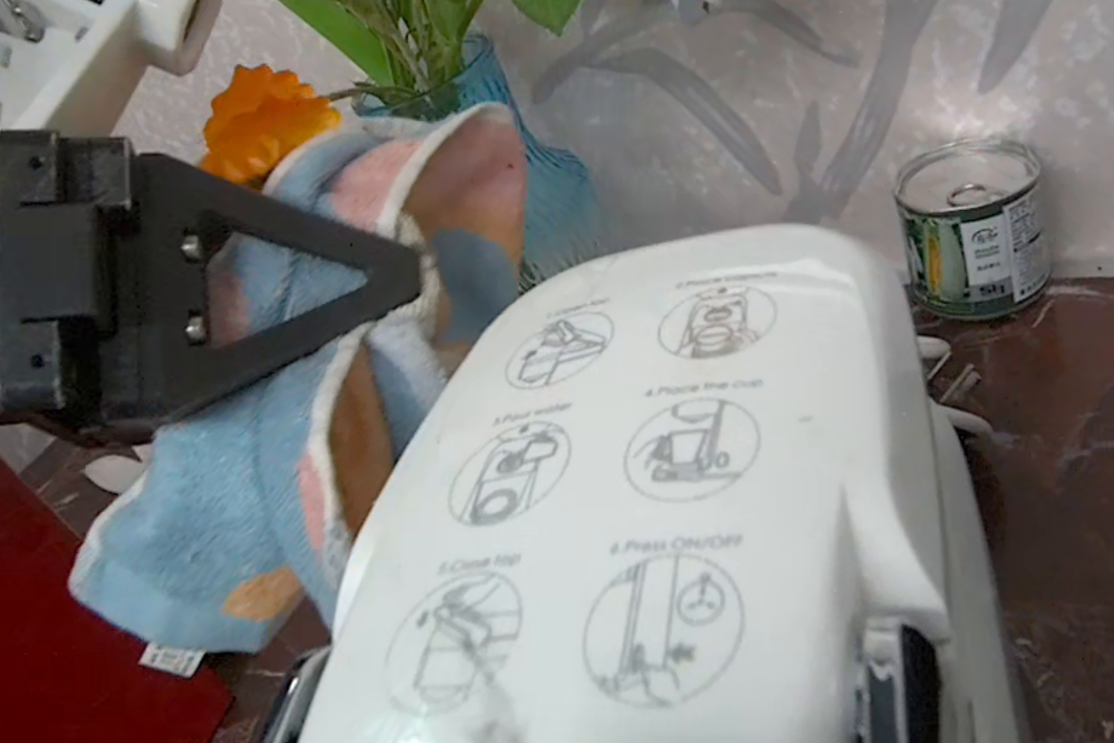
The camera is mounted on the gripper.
How far off is the cloth from whoever took this picture, in centimeters? Tell me briefly. 27.3 centimeters or so.
How far off is the tin can from whoever took this picture, in centimeters? Tell me briefly. 50.4 centimeters or so.
I'd like to know the width of the tin can. Answer in centimeters. Tell me briefly. Somewhere near 6.7 centimeters.
What's the straight distance from the tin can near [967, 188] over to the cloth near [226, 534], in centimeters? Tell me briefly. 38.6 centimeters or so.
